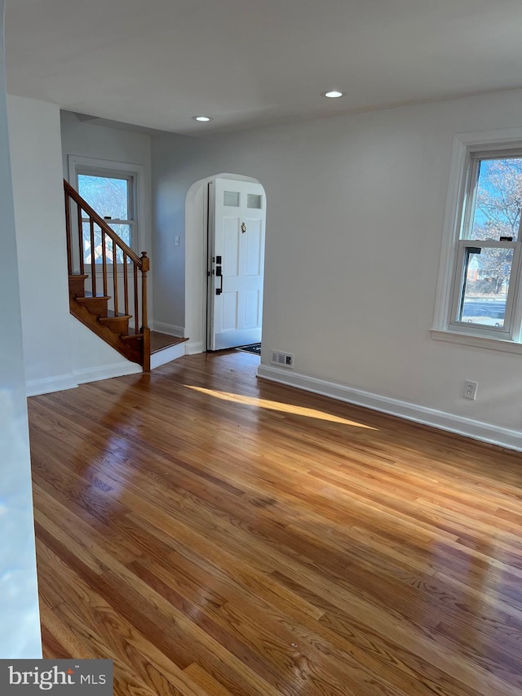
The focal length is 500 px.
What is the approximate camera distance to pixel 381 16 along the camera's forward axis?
2293 millimetres

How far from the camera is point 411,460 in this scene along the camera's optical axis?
337cm

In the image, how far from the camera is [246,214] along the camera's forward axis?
6.24 meters

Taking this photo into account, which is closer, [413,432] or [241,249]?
[413,432]

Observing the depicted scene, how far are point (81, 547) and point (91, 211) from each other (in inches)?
126

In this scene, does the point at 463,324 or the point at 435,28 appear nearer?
the point at 435,28

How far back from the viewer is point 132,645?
176 centimetres

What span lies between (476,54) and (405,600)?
2773 mm

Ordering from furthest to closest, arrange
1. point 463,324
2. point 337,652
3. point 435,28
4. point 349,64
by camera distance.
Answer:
point 463,324 → point 349,64 → point 435,28 → point 337,652

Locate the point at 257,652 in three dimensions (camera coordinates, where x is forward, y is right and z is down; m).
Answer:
(1.76, -0.01, 1.07)

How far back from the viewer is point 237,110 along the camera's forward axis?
4117 mm

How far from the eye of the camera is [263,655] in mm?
1743

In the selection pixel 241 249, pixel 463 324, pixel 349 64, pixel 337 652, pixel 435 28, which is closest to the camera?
pixel 337 652

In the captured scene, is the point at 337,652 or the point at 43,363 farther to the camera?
the point at 43,363

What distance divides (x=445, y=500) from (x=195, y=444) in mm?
1654

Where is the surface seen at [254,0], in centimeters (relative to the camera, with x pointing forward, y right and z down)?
(216, -3, -150)

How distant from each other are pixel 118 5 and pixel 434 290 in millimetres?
2793

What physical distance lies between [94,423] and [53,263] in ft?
5.01

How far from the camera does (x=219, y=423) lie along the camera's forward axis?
12.8 ft

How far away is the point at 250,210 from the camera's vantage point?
6.27m

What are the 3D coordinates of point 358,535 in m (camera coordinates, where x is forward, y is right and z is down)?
(2.48, 0.48, 0.93)

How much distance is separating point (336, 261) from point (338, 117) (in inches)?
47.6

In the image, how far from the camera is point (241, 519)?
8.46ft
